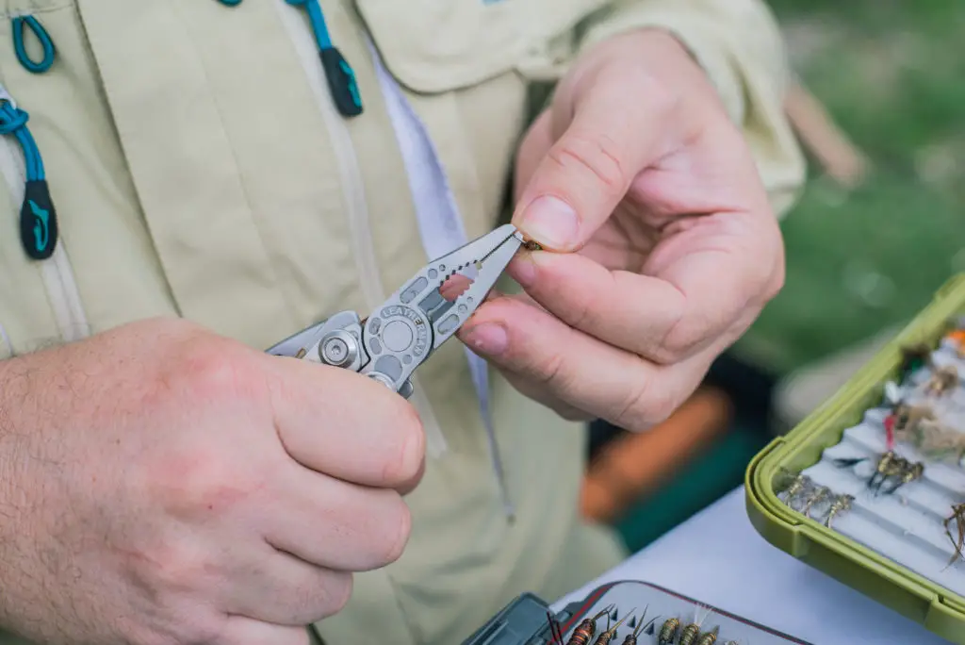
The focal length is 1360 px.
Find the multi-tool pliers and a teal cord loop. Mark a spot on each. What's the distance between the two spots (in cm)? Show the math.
Multi-tool pliers: at (407, 317), depth ≈ 37.9 cm
Teal cord loop: at (23, 47), depth ≈ 38.1 cm
Difference in the image plane ≈ 13.2 cm
Depth difference = 38.1 − 37.9 = 0.2 cm
Distance = √(difference in the image plane² + depth difference²) = √(13.2² + 0.2²) = 13.2 cm
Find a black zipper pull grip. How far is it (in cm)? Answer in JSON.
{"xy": [38, 220], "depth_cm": 37.7}
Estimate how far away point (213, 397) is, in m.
0.338
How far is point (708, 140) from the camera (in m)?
0.439
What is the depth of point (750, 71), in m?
0.487
